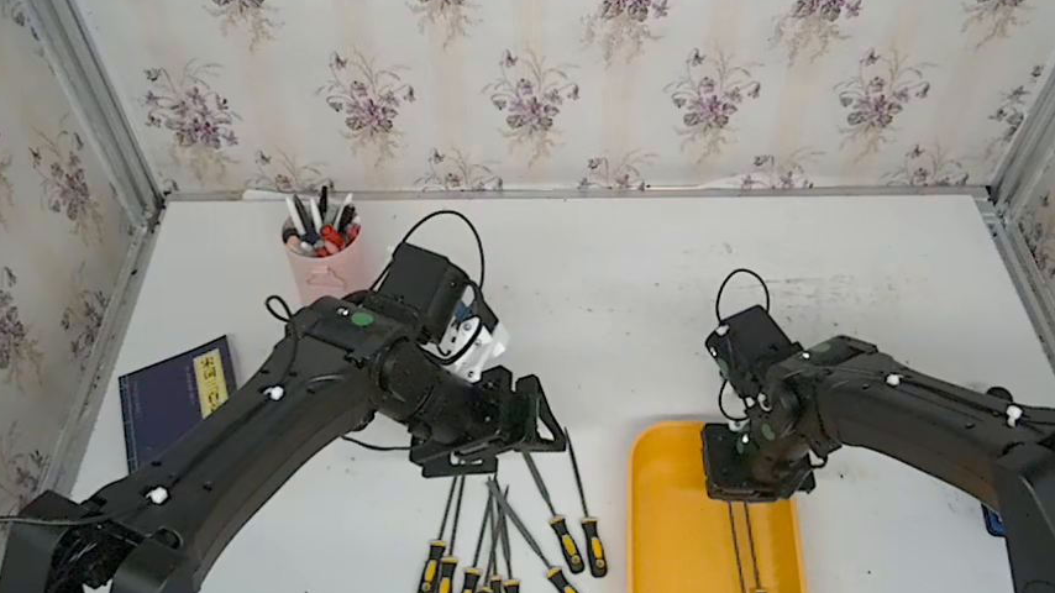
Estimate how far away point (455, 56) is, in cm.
111.1
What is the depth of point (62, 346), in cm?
107.4
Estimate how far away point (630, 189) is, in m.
1.277
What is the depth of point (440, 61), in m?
1.116
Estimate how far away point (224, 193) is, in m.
1.249
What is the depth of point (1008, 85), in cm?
114.9
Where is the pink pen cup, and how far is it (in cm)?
(316, 279), 103.8 cm
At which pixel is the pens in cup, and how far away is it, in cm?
(311, 229), 106.3 cm
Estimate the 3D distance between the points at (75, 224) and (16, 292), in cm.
15.3
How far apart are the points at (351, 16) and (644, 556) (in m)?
0.695
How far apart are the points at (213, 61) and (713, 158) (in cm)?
65.9
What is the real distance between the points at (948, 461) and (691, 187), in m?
0.742
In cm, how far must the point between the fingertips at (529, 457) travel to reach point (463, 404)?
11.8
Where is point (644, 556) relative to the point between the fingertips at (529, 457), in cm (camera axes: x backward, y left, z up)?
-8.4, -11.3, -11.5
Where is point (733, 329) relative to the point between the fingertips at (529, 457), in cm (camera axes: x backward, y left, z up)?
3.2, -17.8, 11.8
